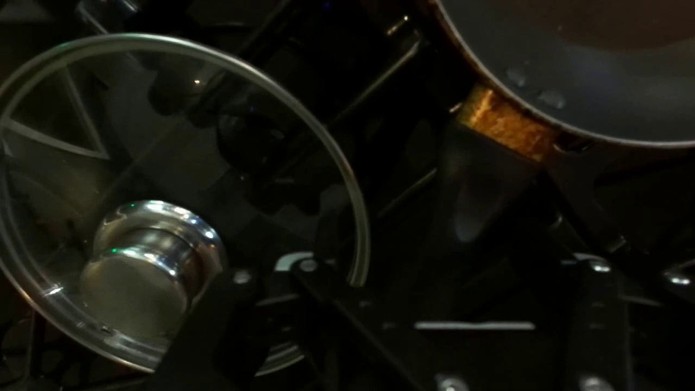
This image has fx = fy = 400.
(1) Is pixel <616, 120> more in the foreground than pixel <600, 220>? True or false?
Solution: true
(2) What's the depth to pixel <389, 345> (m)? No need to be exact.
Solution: 0.08 metres
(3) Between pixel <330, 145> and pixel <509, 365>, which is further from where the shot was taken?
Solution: pixel <330, 145>
